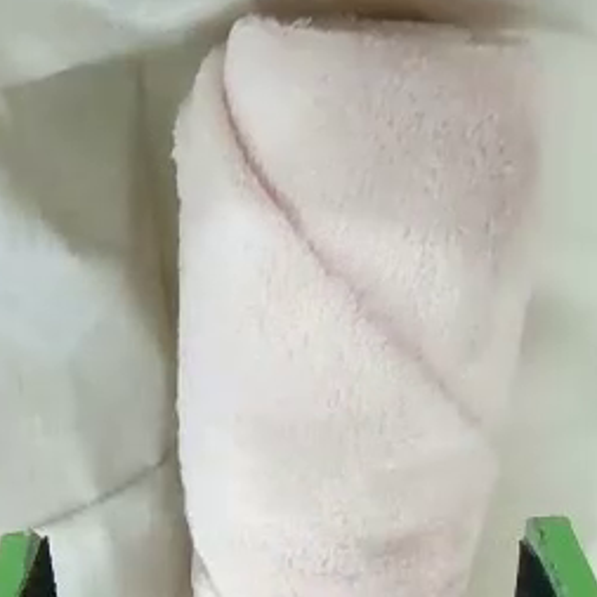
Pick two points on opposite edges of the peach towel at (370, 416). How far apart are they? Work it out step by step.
Real span ≈ 6.6 cm
Edge pixels: (180, 412), (494, 420)
Apparent span = sqrt((494 - 180)^2 + (420 - 412)^2) = 314 px
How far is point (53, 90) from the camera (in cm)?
19.0
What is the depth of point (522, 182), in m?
0.150
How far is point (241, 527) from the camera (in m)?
0.181
